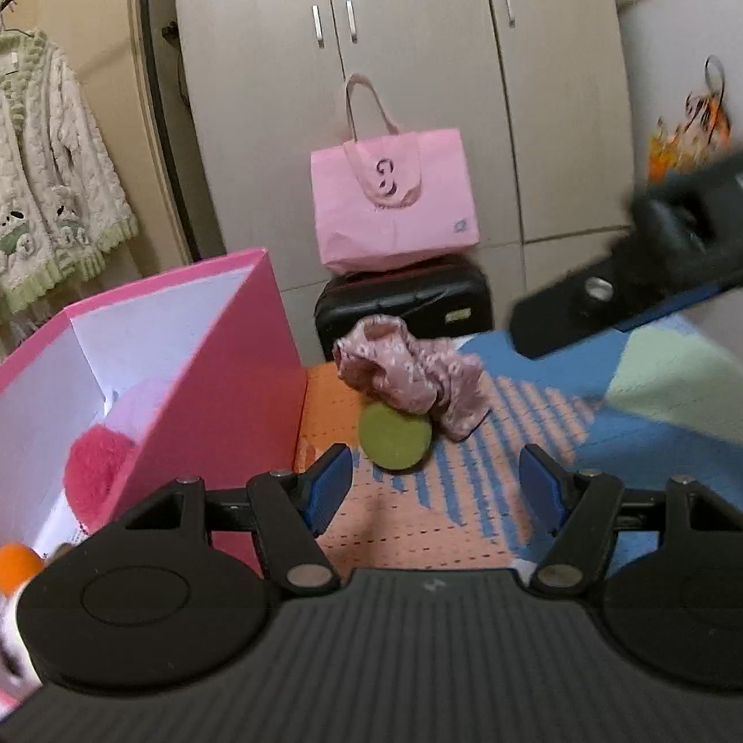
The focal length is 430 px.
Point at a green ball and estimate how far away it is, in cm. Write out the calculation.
Pixel: (393, 439)
Opposite edges: (358, 428), (428, 449)
Size in the image = sqrt((428 - 358)^2 + (449 - 428)^2) = 73 px
Actual size: about 3.9 cm
Distance from the camera = focal length * actual size / size in the image = 430 * 3.9 / 73 = 23.0 cm
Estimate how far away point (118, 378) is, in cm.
29.6
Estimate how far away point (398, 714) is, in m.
0.034
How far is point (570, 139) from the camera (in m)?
0.903
